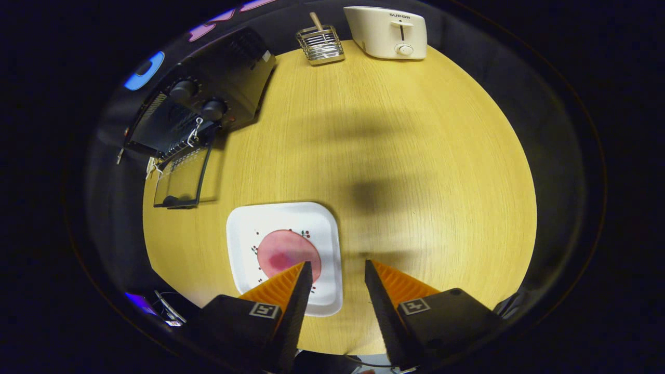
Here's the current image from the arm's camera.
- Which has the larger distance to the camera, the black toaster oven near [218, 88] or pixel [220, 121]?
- Pixel [220, 121].
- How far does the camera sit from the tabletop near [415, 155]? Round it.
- 18 cm.
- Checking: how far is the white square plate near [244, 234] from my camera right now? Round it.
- 21 cm.
